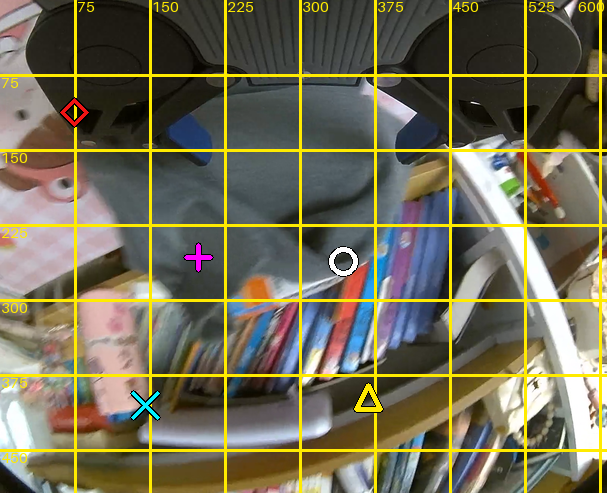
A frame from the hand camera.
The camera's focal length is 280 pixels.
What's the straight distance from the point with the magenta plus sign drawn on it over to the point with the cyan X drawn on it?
0.259m
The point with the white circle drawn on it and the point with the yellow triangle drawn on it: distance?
0.328m
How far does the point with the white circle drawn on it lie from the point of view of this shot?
0.158m
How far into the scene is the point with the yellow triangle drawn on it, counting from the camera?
0.371m
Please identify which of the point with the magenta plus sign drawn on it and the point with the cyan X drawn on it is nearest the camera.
The point with the magenta plus sign drawn on it
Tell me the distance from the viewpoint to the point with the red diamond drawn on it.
0.062m
